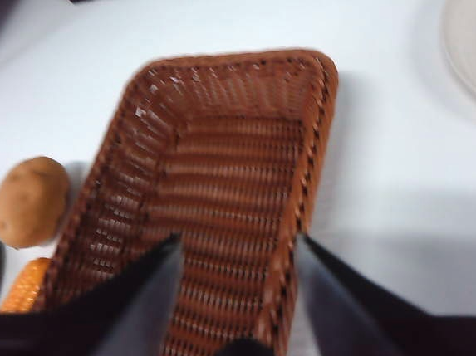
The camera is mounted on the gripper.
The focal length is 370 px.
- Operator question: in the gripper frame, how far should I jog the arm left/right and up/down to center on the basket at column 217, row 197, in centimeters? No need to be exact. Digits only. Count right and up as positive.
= -2, -7
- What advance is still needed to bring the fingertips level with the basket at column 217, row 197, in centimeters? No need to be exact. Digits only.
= 18
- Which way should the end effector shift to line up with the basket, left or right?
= left
